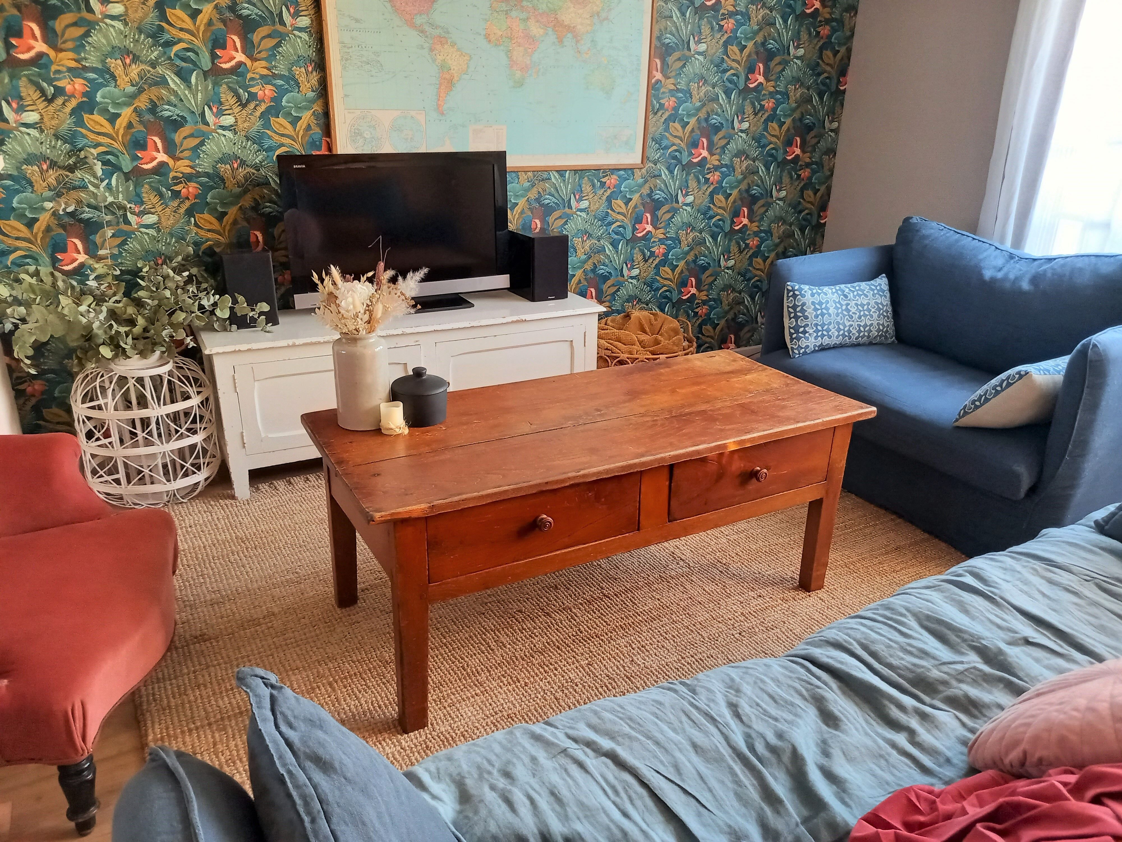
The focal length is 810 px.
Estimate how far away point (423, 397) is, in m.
1.79
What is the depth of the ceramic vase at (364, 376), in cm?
180.2
